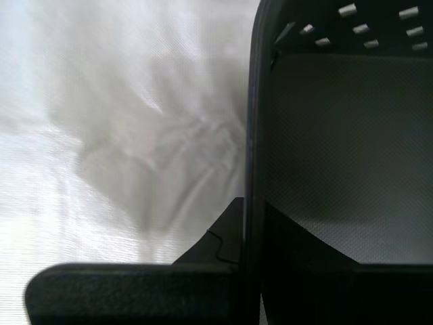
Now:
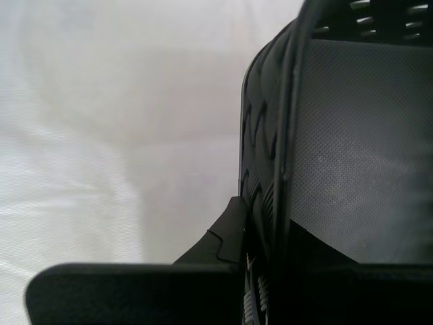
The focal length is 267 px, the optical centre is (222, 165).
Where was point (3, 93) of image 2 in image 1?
out of view
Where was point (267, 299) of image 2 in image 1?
on the gripper
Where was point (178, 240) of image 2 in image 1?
out of view
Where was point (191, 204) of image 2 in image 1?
out of view
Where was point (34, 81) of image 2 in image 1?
out of view
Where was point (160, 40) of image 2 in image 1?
out of view
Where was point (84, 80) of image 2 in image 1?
out of view
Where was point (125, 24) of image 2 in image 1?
out of view
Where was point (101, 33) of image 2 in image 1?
out of view
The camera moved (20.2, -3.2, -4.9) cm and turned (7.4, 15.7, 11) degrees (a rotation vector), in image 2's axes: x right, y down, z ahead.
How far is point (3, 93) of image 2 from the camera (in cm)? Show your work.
In image 1: out of view, so can't triangulate
Depth by eye ≈ 18.3 cm
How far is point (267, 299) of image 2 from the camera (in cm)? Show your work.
In image 1: it moves with the camera, so can't triangulate
Depth by eye ≈ 7.6 cm
